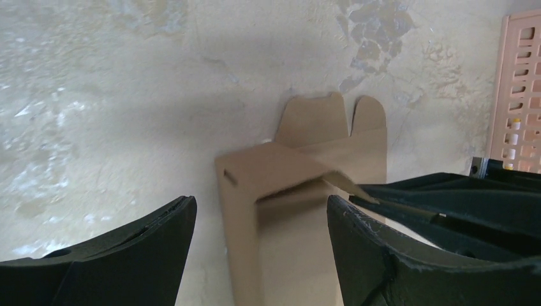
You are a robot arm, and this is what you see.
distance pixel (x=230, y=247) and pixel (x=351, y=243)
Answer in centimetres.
About 15.8 centimeters
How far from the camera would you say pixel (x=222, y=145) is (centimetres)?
About 22.6 centimeters
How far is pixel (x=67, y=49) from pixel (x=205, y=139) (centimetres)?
About 10.4 centimeters
